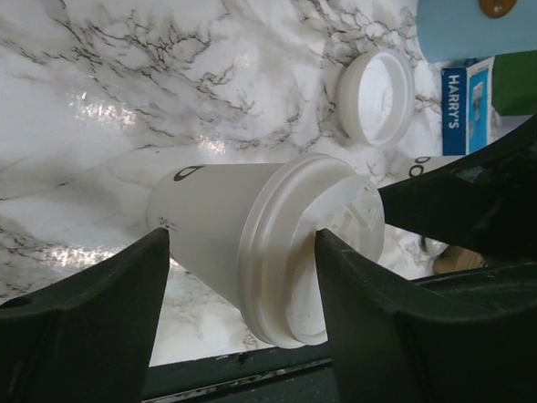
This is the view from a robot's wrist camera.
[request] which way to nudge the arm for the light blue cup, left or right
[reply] Right, judging by the image.
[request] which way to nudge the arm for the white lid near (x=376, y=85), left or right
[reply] Right, judging by the image.
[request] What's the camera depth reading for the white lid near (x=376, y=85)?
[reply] Roughly 34.3 cm from the viewpoint.
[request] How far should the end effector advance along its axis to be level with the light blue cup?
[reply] The light blue cup: 32.2 cm.
